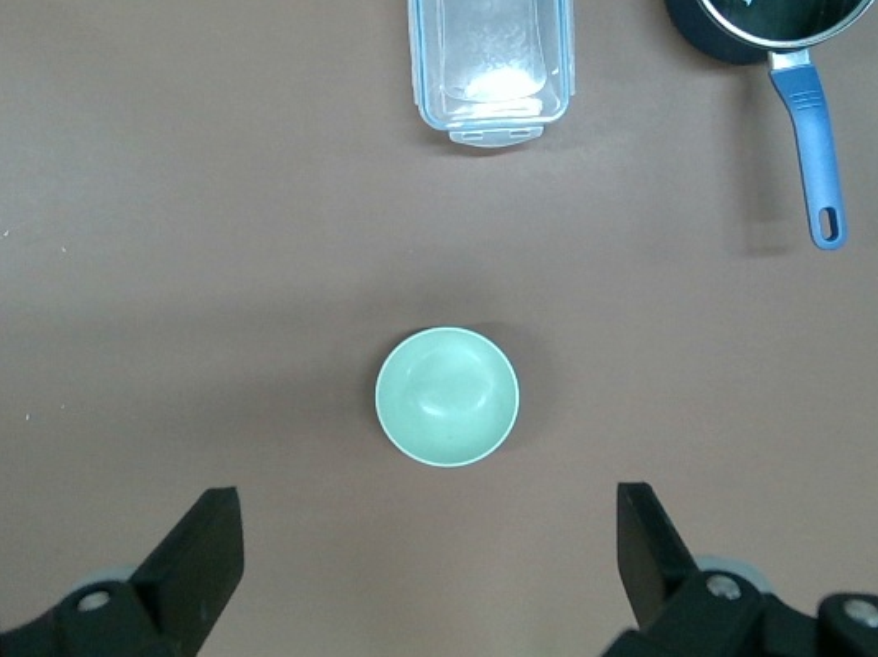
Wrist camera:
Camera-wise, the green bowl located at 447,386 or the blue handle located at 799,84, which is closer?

the blue handle

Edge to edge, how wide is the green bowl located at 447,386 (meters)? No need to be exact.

0.14 m

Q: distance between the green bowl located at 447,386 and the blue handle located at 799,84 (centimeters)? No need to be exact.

42 cm

